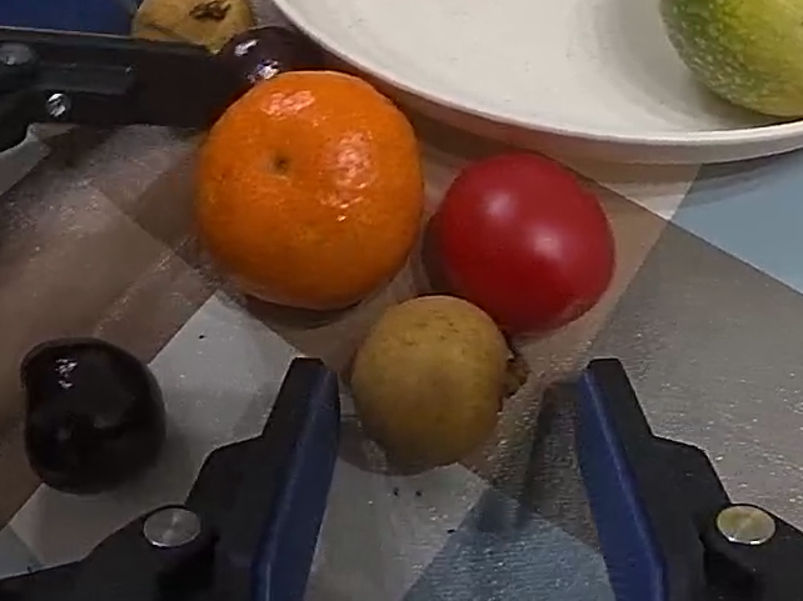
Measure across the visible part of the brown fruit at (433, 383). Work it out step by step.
Physical span ~ 2.9 cm
Edge pixels: (406, 300), (459, 460)
Span in pixels = sqrt((459 - 406)**2 + (460 - 300)**2) = 169 px
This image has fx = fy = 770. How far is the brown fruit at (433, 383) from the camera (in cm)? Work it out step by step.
Distance = focal length * physical span / span in pixels = 770 * 2.9 / 169 = 13.2 cm
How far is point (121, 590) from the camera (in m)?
0.065
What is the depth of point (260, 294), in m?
0.143
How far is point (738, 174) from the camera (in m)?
0.174
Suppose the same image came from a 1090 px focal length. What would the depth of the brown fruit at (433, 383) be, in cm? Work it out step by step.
Distance = focal length * physical span / span in pixels = 1090 * 2.9 / 169 = 18.7 cm
